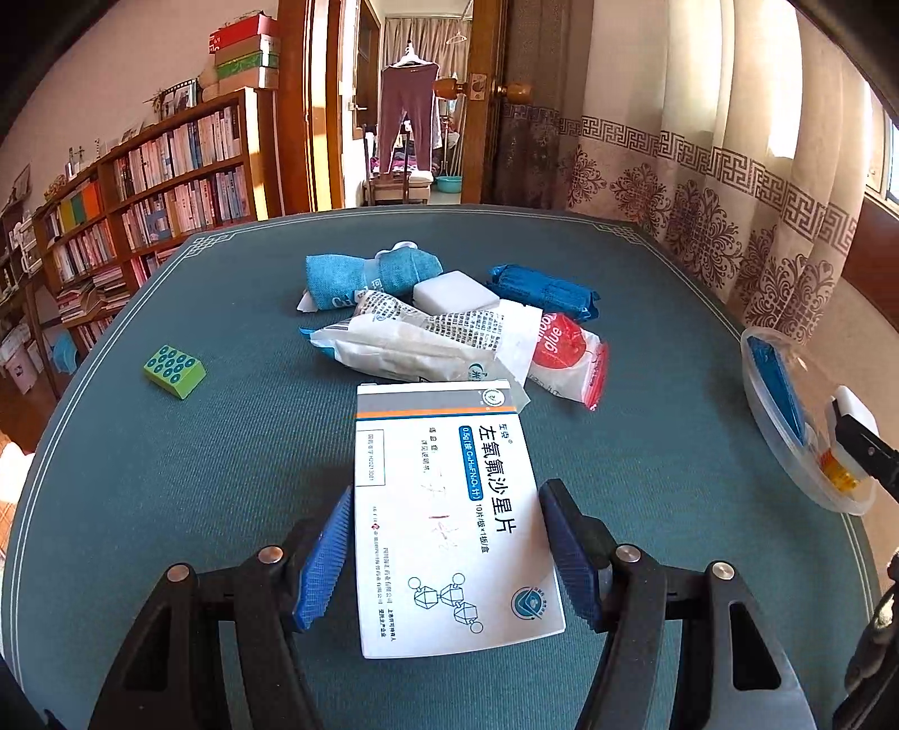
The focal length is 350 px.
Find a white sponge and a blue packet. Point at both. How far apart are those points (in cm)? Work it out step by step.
White sponge: at (448, 292), depth ≈ 24.2 cm
Blue packet: at (516, 282), depth ≈ 26.9 cm
Offset across the image ≈ 5.8 cm
Depth offset = 26.9 - 24.2 = 2.7 cm
Distance = √(offset across the image² + depth offset²) = √(5.8² + 2.7²) = 6.4 cm
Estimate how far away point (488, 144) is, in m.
0.56
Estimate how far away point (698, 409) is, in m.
0.22
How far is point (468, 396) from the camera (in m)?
0.14
